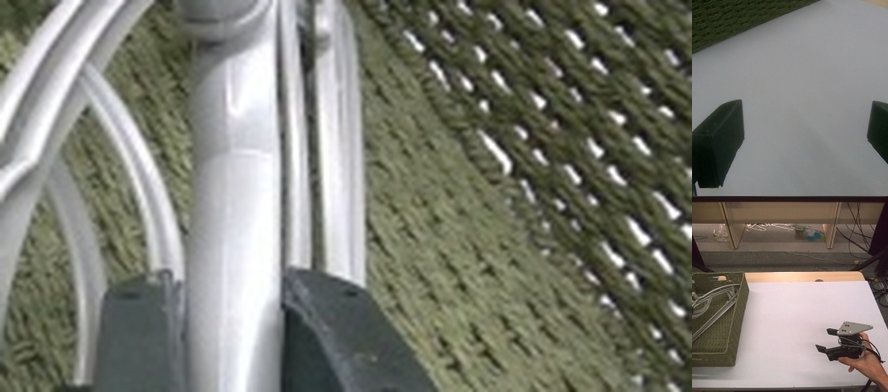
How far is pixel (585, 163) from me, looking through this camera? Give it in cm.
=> About 26.8 centimeters.
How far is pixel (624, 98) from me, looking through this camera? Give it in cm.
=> About 25.1 centimeters.
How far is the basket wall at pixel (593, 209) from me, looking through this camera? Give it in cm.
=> About 27.0 centimeters.
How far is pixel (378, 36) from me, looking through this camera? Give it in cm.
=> About 32.7 centimeters.
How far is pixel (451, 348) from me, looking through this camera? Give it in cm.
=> About 25.6 centimeters.
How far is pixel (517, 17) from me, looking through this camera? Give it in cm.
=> About 27.6 centimeters.
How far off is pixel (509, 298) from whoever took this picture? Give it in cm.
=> About 27.2 centimeters.
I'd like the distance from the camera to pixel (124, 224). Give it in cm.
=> About 24.2 centimeters.
